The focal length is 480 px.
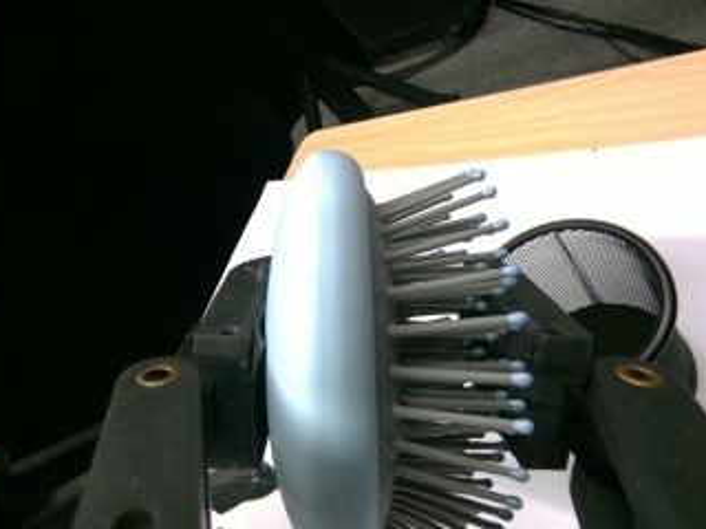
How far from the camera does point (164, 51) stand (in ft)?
4.007

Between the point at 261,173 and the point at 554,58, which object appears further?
the point at 261,173

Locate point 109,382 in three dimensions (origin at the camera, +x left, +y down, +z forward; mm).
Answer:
(586, 283, 1121)

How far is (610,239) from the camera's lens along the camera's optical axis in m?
0.229

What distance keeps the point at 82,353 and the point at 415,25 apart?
1.407 metres

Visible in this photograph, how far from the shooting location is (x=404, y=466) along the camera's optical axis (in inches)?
3.31

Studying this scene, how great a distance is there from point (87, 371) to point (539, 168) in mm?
1082

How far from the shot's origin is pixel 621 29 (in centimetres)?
122.1

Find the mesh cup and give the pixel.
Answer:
(598, 278)

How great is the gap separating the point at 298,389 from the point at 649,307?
0.269 metres

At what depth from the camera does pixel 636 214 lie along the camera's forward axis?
32.1 centimetres

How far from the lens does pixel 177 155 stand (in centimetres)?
127.1

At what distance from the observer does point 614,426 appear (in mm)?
64

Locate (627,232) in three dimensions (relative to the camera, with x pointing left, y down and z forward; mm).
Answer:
(-122, -14, 219)

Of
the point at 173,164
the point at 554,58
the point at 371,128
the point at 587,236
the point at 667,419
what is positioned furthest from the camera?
the point at 554,58

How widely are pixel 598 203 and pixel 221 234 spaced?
3.928ft

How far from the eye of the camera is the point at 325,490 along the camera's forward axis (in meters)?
0.070

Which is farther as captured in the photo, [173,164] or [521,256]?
[173,164]
